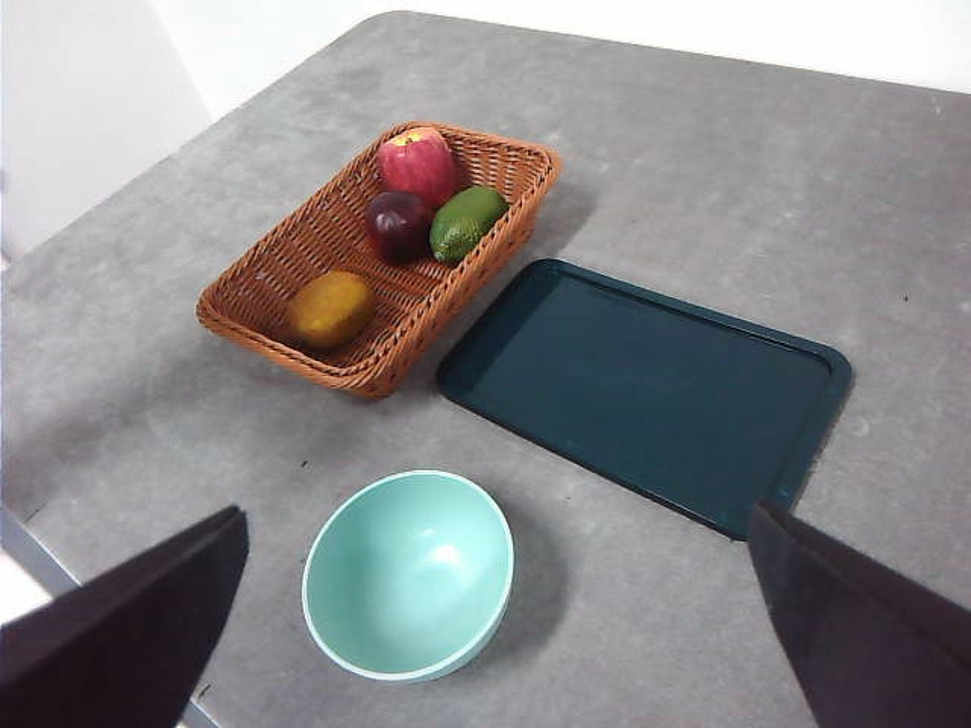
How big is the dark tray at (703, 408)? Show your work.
Real span ~ 26.5 cm
Opposite edges: (492, 305), (812, 457)
Span in pixels = sqrt((812 - 492)**2 + (457 - 305)**2) = 354 px
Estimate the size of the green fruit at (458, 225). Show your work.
Real span ~ 7.4 cm
Opposite edges: (434, 252), (492, 189)
Span in pixels = sqrt((492 - 434)**2 + (252 - 189)**2) = 86 px
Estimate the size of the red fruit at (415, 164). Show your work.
Real span ~ 6.8 cm
Opposite edges: (405, 131), (428, 202)
Span in pixels = sqrt((428 - 405)**2 + (202 - 131)**2) = 75 px
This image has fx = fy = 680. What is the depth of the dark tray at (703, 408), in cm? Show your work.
Depth = focal length * real span / span in pixels = 680 * 26.5 / 354 = 50.9 cm
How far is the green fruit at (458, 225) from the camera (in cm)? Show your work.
Depth = focal length * real span / span in pixels = 680 * 7.4 / 86 = 58.5 cm
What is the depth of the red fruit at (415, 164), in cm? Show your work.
Depth = focal length * real span / span in pixels = 680 * 6.8 / 75 = 61.7 cm
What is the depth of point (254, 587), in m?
0.450
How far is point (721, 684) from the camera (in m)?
0.365
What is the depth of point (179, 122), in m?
1.402
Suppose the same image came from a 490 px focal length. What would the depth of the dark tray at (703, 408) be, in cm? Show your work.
Depth = focal length * real span / span in pixels = 490 * 26.5 / 354 = 36.7 cm
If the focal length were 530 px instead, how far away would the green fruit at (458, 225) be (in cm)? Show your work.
Depth = focal length * real span / span in pixels = 530 * 7.4 / 86 = 45.6 cm
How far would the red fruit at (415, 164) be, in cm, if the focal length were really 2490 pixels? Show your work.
Depth = focal length * real span / span in pixels = 2490 * 6.8 / 75 = 225.8 cm
